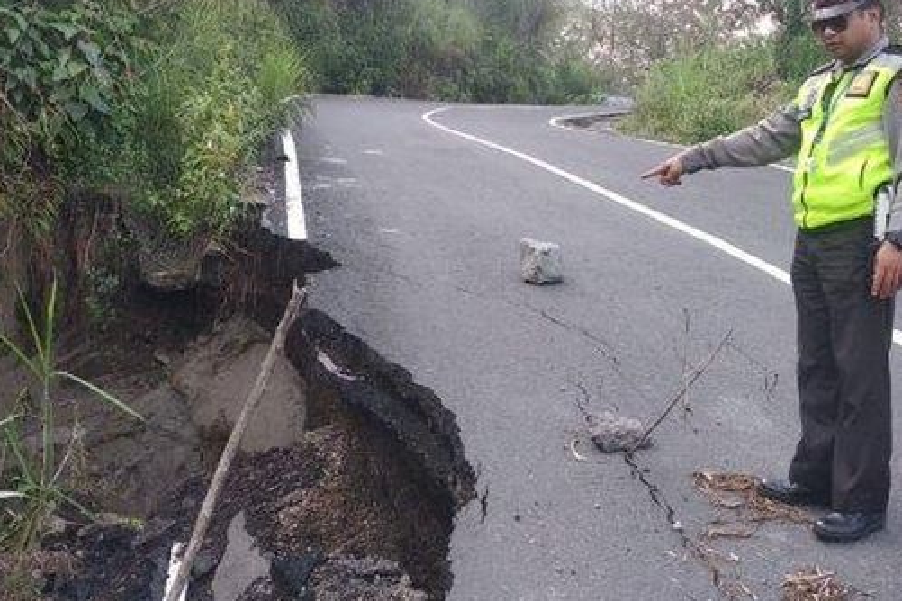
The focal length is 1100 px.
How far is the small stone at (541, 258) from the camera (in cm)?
646.5
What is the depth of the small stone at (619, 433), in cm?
428.5
